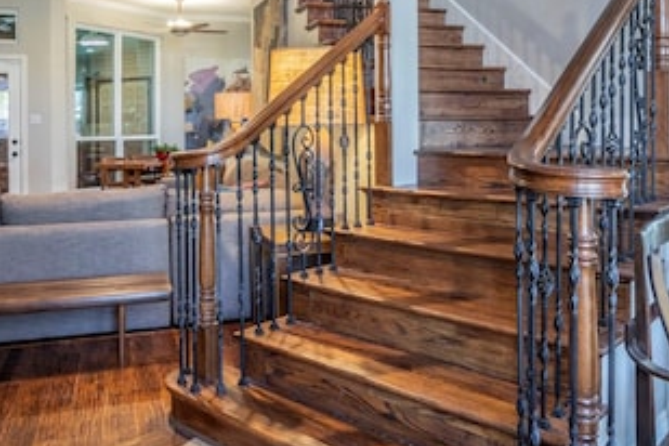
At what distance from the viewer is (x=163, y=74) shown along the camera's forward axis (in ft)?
32.0

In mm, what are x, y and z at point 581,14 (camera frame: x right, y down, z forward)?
(1366, -1170, 3550)

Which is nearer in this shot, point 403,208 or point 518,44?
point 403,208

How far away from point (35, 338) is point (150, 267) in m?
0.74

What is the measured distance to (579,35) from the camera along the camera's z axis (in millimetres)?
3568

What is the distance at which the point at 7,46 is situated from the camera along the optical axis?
7493 mm

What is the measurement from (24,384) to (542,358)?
98.4 inches

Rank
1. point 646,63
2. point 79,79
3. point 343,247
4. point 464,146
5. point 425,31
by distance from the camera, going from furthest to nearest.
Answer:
point 79,79 → point 425,31 → point 464,146 → point 343,247 → point 646,63

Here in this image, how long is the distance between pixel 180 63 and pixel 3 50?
2868mm

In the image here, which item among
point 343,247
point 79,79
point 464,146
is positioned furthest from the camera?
point 79,79

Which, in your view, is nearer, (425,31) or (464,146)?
(464,146)

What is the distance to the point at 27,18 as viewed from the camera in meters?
7.51

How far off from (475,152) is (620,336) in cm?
128

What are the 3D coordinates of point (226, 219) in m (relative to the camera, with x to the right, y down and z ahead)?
(-0.69, -0.04, 4.09)

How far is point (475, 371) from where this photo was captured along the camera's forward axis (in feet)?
7.58

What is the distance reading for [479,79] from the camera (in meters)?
4.10

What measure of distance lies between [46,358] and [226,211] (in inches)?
52.2

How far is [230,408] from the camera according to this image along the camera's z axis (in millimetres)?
2525

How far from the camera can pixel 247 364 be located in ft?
9.07

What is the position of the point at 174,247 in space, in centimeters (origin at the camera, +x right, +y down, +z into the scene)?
(-76, 10, 309)

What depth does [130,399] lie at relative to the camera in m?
3.02

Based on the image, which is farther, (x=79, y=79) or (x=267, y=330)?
(x=79, y=79)

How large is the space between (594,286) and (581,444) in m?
0.39
